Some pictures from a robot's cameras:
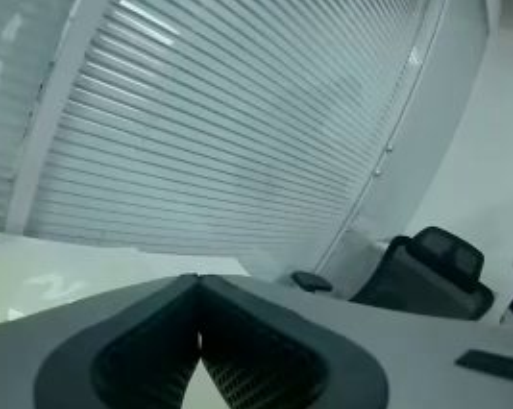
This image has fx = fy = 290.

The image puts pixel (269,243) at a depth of 85.5 centimeters.
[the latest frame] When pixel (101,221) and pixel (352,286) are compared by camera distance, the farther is pixel (352,286).
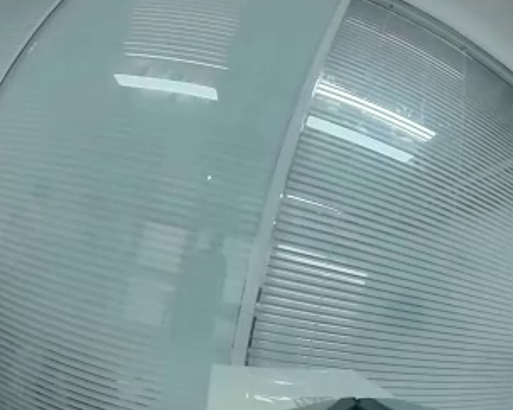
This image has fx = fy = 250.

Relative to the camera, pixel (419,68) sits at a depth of 77.6 centimeters.
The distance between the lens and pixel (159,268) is 58.1 centimeters.
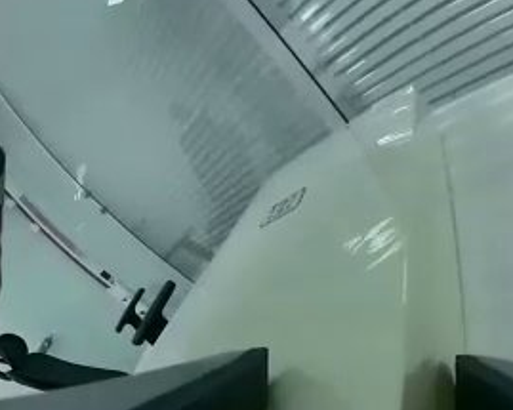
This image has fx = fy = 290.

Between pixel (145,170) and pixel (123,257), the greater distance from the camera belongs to pixel (123,257).
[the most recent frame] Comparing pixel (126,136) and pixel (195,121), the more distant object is pixel (126,136).
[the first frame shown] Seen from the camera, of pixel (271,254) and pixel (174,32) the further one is pixel (271,254).
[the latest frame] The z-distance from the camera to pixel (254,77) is 45.8 centimeters.
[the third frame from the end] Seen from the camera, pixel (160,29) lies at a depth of 35.5 centimeters.
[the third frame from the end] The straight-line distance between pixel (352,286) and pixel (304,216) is 93.3 centimeters.
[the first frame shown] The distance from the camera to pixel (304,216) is 90.5 centimeters.
